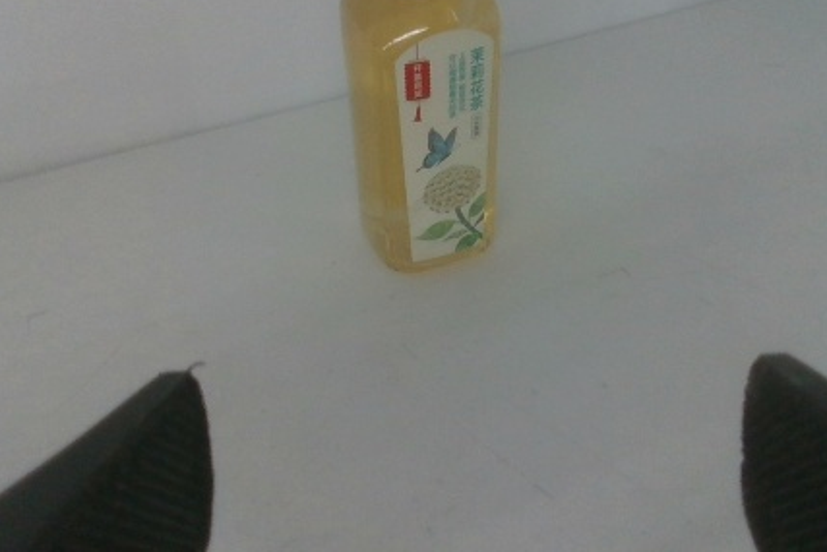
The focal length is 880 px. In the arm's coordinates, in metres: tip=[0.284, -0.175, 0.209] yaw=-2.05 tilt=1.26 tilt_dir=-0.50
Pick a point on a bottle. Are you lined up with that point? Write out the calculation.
Bottle: at (419, 10)
Spot straight below the gripper: below the picture
Offset right in the picture ≈ -0.009 m
Offset up in the picture ≈ 0.245 m
Picture right, in the arm's axes = (cos(yaw), sin(yaw)) = (cos(-2.05), sin(-2.05)) = (-0.461, -0.887)
Picture up, in the arm's axes = (-sin(yaw), cos(yaw)) = (0.887, -0.461)
Move = offset right × picture right + offset up × picture up = -0.009 × (-0.461, -0.887) + 0.245 × (0.887, -0.461) = (0.221, -0.105) m
Goal = tip + move = (0.284, -0.175) + (0.221, -0.105) = (0.505, -0.280) m
Length of the move = √(0.221² + (-0.105)²) = 0.245 m
Lined up (within 0.02 m)? 0.245 ≥ 0.02, so no
